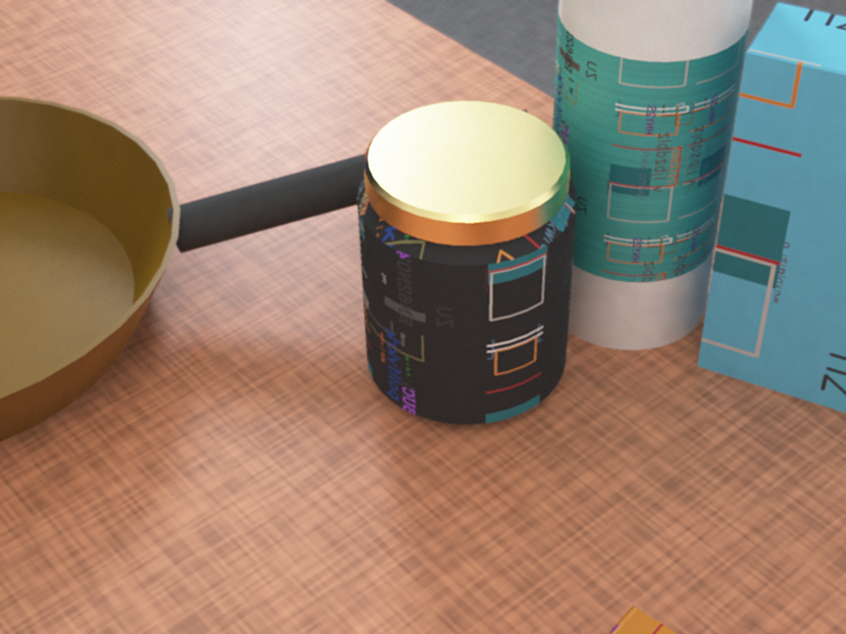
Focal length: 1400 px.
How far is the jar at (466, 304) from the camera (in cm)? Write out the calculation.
Real size: about 13.4 cm
Edge pixels: (466, 101), (466, 423)
Size in the image = 423 - 101 = 322 px
Distance from the camera = focal length * real size / size in the image = 1400 * 13.4 / 322 = 58.3 cm
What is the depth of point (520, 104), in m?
0.78
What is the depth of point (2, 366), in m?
0.62
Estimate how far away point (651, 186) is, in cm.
57.1
